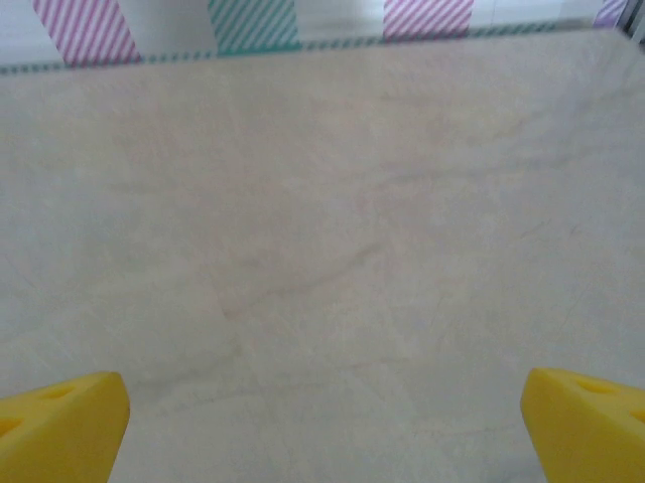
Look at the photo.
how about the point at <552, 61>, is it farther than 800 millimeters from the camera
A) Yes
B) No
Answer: B) No
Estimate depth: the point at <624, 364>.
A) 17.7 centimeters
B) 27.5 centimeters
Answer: A) 17.7 centimeters
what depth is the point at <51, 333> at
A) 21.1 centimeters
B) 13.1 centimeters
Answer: A) 21.1 centimeters
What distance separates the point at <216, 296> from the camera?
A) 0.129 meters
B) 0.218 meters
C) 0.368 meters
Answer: B) 0.218 meters
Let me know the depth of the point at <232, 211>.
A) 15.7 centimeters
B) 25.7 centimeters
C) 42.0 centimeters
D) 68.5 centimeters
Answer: B) 25.7 centimeters
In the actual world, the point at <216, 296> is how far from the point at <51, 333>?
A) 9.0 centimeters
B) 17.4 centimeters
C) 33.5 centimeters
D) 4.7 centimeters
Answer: A) 9.0 centimeters
